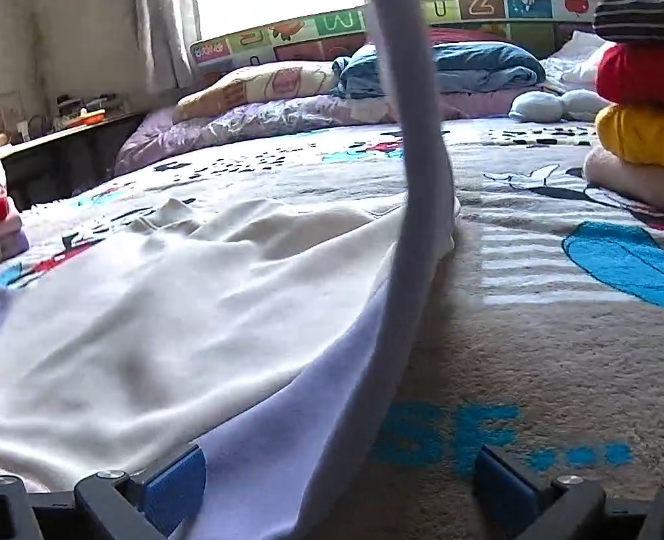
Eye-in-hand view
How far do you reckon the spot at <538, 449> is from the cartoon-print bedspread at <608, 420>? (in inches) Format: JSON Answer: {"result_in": 1.2}
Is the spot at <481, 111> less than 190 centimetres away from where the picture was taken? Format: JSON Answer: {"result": true}
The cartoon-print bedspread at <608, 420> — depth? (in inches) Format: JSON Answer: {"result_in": 5.6}
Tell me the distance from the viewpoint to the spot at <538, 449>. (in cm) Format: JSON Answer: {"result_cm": 13.7}
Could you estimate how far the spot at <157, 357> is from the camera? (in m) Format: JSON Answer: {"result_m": 0.219}
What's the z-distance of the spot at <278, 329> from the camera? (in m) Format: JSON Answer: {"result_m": 0.230}
